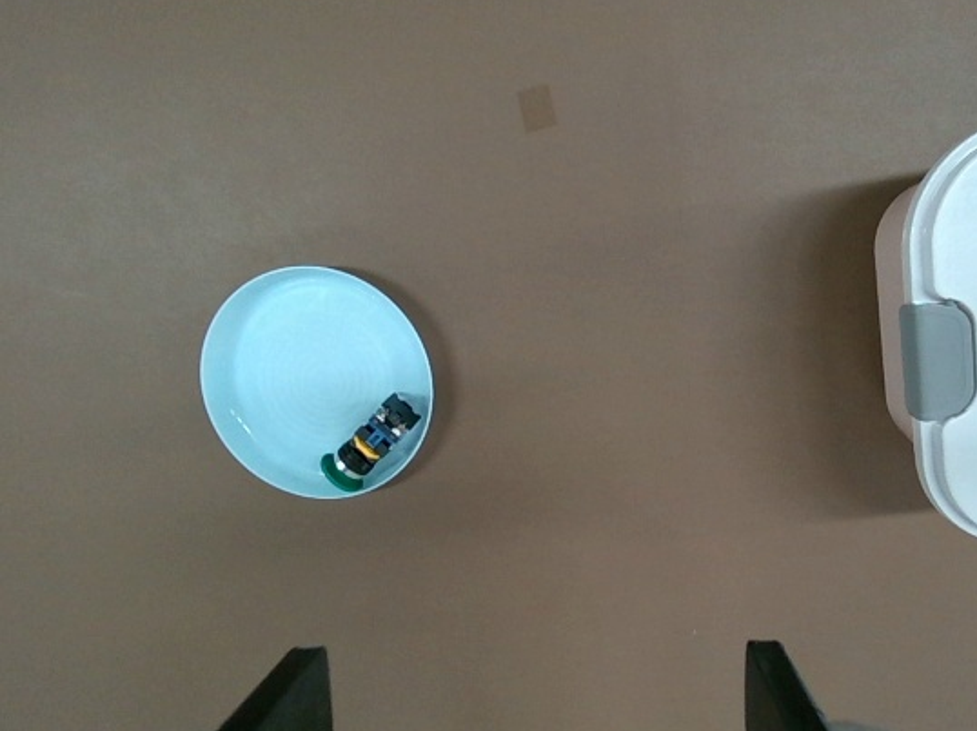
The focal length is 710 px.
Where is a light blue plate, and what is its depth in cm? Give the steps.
Location: (309, 347)
Edges: (231, 296), (402, 467)
Apparent size = √((402 - 231)² + (467 - 296)²) = 242 px
Real size ≈ 18.7 cm
Depth = focal length × real size / apparent size = 710 × 18.7 / 242 = 54.9 cm
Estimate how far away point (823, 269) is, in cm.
52.4
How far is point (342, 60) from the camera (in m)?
0.513
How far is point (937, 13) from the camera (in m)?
0.483
